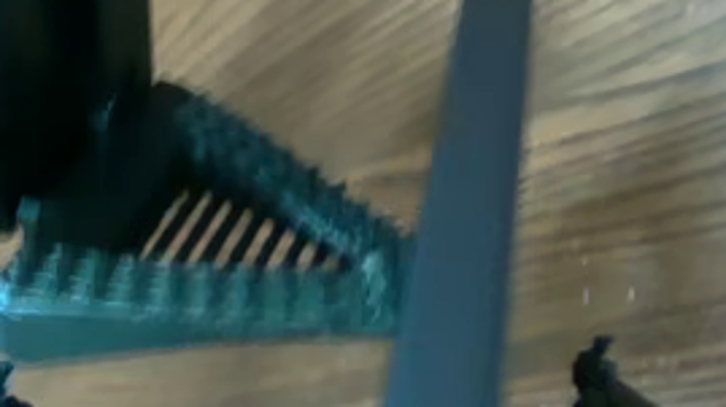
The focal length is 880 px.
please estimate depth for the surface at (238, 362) 0.333 meters.
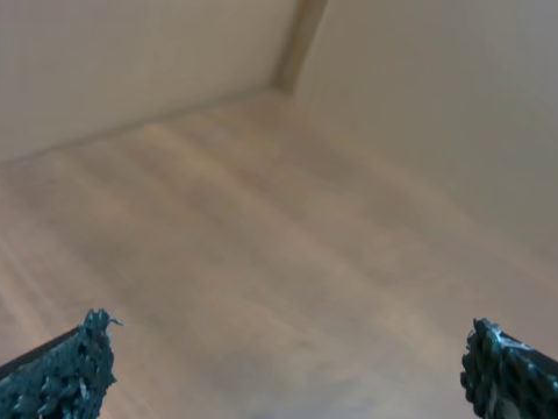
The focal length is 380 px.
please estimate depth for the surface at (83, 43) 0.515 meters.
